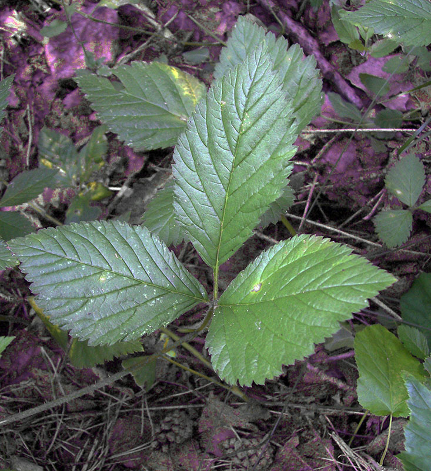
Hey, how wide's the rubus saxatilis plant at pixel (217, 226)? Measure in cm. 15.5
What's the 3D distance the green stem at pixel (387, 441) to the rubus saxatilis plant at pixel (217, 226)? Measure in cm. 16.8
